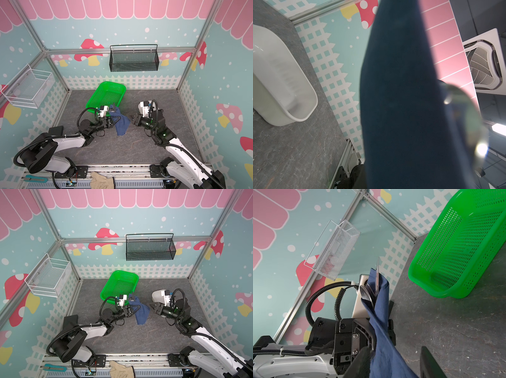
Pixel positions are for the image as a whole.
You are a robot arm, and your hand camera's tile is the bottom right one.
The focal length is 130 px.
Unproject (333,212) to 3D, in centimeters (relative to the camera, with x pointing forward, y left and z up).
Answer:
(71.1, 23.9, 35.7)

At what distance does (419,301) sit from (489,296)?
0.831 feet

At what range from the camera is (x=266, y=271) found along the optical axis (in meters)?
0.630

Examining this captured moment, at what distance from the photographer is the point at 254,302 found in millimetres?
621

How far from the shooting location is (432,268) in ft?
1.668

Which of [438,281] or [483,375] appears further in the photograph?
[438,281]

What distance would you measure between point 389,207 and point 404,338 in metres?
0.699

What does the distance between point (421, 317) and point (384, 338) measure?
0.368 m

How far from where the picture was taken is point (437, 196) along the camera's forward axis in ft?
1.756

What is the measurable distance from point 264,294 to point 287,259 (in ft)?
0.573

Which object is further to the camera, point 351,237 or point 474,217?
point 351,237

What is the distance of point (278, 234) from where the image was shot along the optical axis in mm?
640

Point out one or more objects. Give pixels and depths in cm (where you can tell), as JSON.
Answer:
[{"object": "spoon", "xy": [366, 293], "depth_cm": 19.0}, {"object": "fork", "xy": [377, 271]}]

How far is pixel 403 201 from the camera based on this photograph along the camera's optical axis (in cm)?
66.9

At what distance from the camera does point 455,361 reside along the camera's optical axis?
29.4 cm

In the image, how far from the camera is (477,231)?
397mm

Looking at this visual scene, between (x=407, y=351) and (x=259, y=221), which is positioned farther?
(x=259, y=221)

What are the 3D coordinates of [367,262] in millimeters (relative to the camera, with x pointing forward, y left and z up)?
(784, 66, 118)
